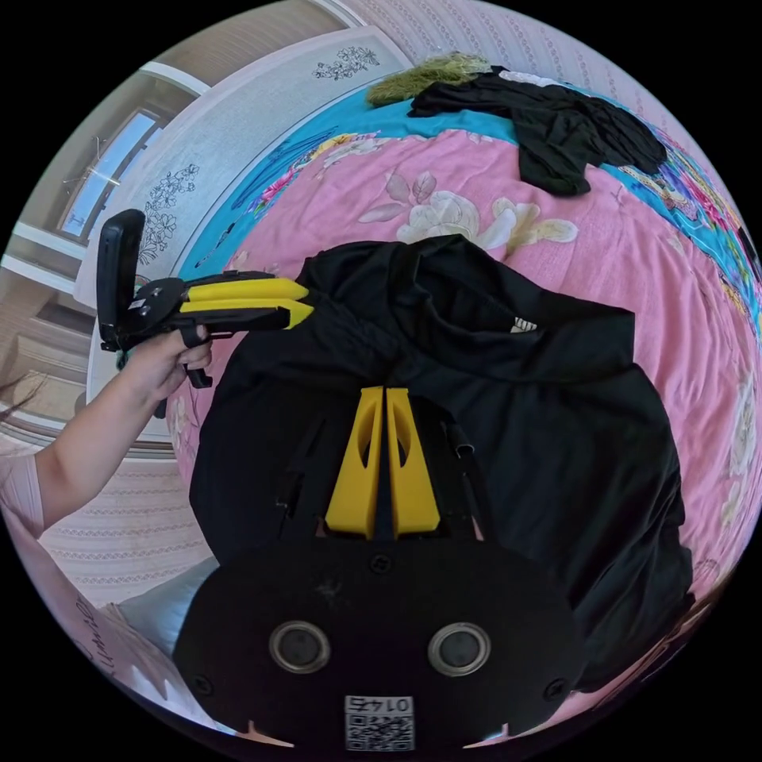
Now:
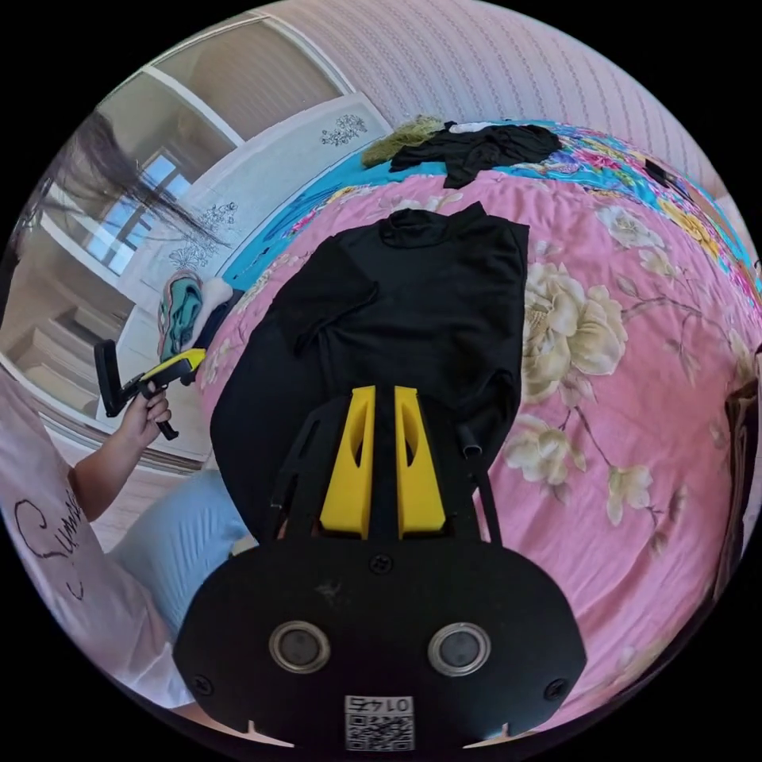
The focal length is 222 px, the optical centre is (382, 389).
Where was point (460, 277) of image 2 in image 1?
[526, 521]
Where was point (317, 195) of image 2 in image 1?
[304, 143]
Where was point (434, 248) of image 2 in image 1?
[501, 393]
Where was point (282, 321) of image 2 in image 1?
[231, 443]
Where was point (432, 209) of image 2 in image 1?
[505, 240]
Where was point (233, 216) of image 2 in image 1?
[194, 181]
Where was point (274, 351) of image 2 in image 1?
[232, 487]
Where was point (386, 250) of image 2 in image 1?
[396, 348]
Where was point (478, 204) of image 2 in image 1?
[627, 318]
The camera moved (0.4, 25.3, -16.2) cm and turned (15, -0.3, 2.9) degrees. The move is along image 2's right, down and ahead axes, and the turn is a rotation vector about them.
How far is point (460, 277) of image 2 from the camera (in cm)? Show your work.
In image 1: (526, 521)
Lens distortion: too large to triangulate
Depth ≈ 25.1 cm
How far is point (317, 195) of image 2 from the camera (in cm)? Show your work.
In image 1: (304, 143)
Lens distortion: too large to triangulate
Depth ≈ 79.2 cm
